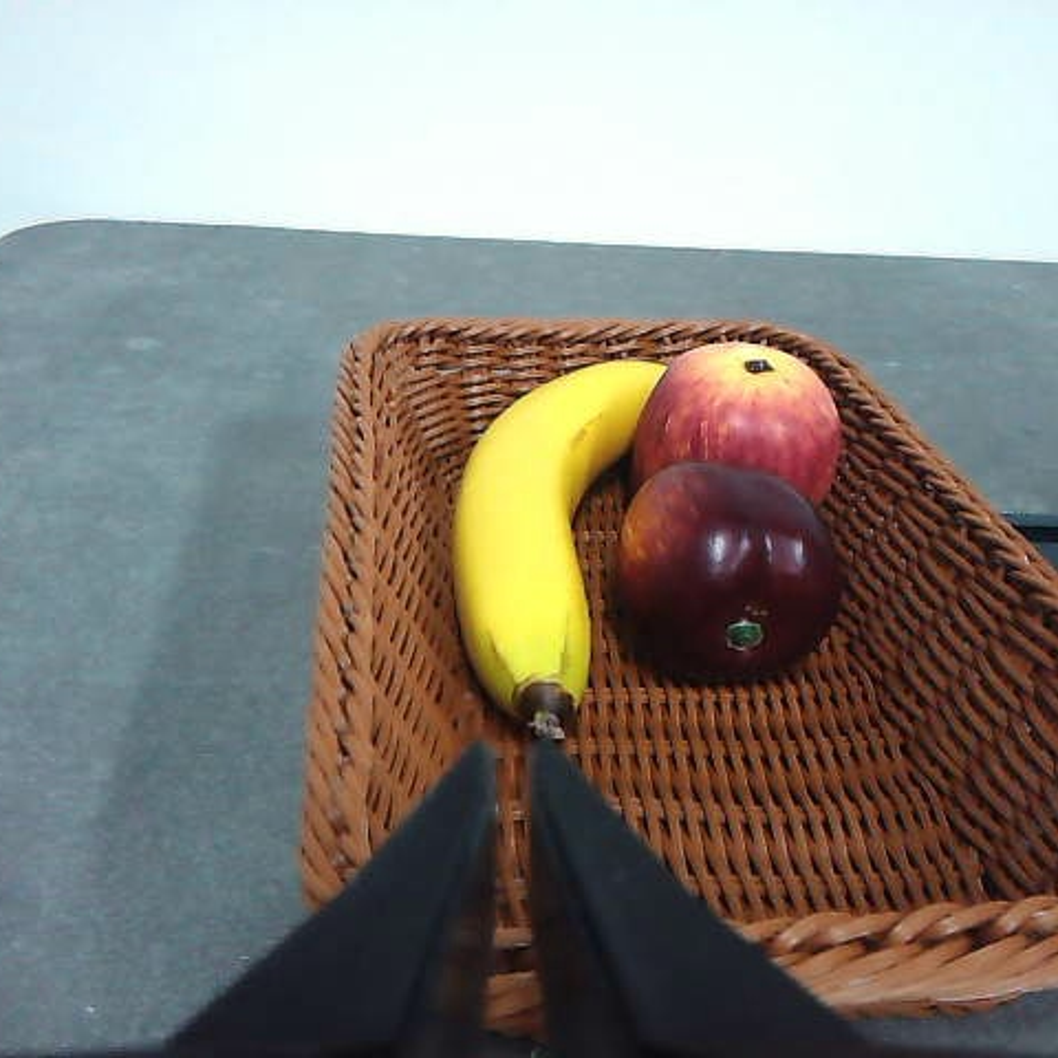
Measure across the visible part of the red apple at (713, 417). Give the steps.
True span: about 6.4 cm
Edges: (644, 412), (838, 426)
Apparent span = sqrt((838 - 644)^2 + (426 - 412)^2) = 195 px
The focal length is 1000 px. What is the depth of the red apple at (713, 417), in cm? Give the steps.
Depth = focal length * true span / apparent span = 1000 * 6.4 / 195 = 32.8 cm
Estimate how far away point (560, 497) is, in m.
0.32
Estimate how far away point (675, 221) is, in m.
0.71
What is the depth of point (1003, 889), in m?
0.24
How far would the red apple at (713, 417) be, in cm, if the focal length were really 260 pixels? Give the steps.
Depth = focal length * true span / apparent span = 260 * 6.4 / 195 = 8.5 cm
